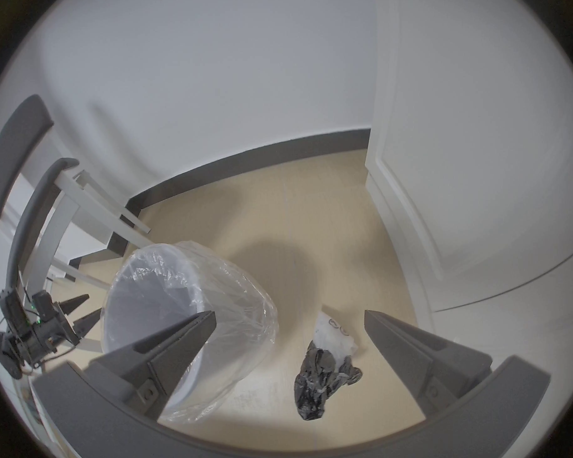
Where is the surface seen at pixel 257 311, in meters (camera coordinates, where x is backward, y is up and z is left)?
(-0.188, -0.103, 0.037)

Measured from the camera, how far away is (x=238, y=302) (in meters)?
0.177

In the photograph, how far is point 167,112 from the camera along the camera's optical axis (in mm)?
386

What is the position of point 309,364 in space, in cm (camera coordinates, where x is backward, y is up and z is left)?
(-19.7, -20.5, -3.4)

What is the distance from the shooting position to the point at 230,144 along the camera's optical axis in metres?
0.536

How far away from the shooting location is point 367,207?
453 millimetres

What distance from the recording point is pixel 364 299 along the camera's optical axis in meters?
0.328

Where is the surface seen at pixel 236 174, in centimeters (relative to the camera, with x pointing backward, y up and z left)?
(-64.3, 22.6, 20.9)

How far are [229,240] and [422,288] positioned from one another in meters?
0.516

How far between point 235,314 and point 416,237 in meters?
0.328

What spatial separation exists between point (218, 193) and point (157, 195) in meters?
0.368

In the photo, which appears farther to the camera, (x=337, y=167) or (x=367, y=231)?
(x=337, y=167)

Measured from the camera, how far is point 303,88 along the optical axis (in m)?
0.399

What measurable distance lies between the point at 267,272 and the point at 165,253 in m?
0.263

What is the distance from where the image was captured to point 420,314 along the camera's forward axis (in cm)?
25.9

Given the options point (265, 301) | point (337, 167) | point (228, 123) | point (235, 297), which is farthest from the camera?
point (337, 167)

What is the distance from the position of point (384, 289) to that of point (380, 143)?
336 mm

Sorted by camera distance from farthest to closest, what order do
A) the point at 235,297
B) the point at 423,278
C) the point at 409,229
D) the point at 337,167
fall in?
1. the point at 337,167
2. the point at 409,229
3. the point at 423,278
4. the point at 235,297

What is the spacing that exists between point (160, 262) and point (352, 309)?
1.239 feet

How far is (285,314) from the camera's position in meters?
0.346

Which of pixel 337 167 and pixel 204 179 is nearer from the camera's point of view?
pixel 337 167

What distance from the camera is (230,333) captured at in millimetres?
152

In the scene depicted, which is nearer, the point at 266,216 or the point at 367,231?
the point at 367,231
